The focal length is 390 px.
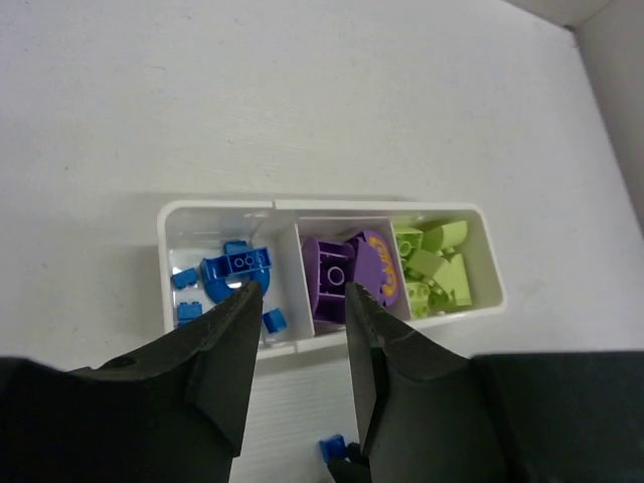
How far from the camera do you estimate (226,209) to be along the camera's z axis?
0.821ft

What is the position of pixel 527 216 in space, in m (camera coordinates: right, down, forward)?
(0.255, -0.038, 0.491)

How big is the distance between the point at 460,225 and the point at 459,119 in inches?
7.94

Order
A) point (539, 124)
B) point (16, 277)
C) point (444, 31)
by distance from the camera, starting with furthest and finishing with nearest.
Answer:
point (539, 124), point (444, 31), point (16, 277)

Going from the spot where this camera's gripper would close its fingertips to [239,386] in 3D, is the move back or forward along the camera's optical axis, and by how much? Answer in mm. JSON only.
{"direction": "back", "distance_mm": 41}

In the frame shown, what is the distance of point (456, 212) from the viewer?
34.1 centimetres

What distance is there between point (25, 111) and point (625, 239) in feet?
2.425

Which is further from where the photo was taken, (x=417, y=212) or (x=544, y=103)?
(x=544, y=103)

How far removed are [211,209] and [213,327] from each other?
0.523 feet

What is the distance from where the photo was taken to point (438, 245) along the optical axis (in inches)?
13.43

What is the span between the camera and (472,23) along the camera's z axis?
22.45 inches

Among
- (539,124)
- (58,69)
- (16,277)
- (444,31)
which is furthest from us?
(539,124)

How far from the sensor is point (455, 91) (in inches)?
19.70

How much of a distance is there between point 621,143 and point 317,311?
67.4cm

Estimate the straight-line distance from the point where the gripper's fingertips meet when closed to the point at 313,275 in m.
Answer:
0.128

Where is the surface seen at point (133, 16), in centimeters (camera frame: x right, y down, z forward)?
(-15.8, -19.1, 32.2)

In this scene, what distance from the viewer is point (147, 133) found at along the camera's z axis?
298 millimetres

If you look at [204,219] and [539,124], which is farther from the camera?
[539,124]

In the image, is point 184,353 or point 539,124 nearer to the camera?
point 184,353

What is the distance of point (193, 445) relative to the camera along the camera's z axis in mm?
69

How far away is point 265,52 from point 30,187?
23.4 cm

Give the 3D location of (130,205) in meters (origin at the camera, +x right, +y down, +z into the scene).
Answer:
(-0.137, -0.029, 0.277)

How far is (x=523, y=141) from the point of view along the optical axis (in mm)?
540

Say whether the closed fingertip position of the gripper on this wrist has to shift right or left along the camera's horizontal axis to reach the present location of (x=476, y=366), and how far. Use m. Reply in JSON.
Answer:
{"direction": "right", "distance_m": 0.021}

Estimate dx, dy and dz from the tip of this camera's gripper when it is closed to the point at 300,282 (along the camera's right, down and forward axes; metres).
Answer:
(-0.011, 0.009, 0.130)

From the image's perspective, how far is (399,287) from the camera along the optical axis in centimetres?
31.6

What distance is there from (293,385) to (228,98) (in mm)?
245
